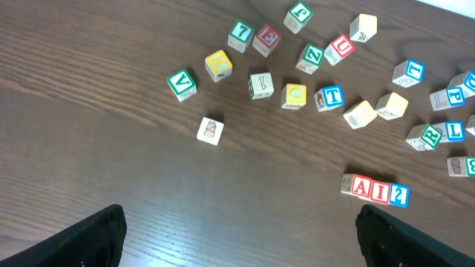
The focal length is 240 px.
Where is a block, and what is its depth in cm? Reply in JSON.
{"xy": [408, 74], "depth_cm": 38.0}
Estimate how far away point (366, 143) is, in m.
0.388
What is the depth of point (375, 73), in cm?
40.8
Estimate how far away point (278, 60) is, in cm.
39.2
